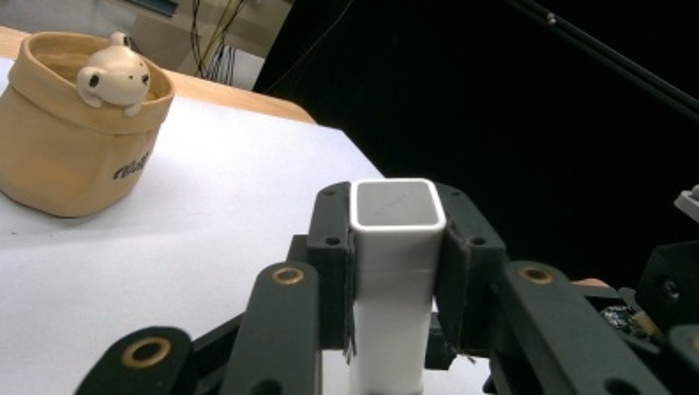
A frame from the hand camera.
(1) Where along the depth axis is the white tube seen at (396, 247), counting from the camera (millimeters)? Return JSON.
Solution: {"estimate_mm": 88}
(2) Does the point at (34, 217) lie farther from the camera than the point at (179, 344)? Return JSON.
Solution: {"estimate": true}
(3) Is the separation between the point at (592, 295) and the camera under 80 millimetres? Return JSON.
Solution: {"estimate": false}
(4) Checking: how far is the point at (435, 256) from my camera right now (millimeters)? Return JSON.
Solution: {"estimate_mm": 90}
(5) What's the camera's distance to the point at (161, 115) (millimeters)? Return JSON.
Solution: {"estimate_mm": 220}
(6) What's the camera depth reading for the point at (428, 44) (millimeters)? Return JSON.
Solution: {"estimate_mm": 1299}
